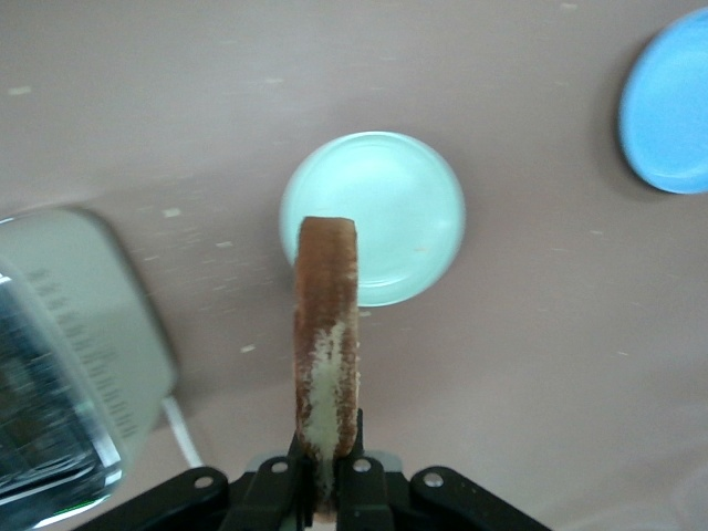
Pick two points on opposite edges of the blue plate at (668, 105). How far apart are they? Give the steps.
Physical size ≈ 17.3 cm
Opposite edges: (662, 31), (662, 190)
Size in pixels = 190 - 31 = 159 px
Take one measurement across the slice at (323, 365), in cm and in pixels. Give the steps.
Physical size ≈ 1.8 cm
Opposite edges: (294, 365), (357, 365)
Size in pixels = 357 - 294 = 63 px
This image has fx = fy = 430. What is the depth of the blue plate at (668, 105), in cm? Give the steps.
Depth = focal length × physical size / size in pixels = 430 × 17.3 / 159 = 46.8 cm
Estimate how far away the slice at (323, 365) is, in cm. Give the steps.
Depth = focal length × physical size / size in pixels = 430 × 1.8 / 63 = 12.3 cm
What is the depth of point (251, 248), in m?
0.497
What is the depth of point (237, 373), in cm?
54.2
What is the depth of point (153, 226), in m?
0.476
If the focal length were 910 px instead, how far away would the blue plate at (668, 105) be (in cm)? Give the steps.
Depth = focal length × physical size / size in pixels = 910 × 17.3 / 159 = 99.0 cm
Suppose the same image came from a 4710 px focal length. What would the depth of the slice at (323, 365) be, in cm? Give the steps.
Depth = focal length × physical size / size in pixels = 4710 × 1.8 / 63 = 134.6 cm
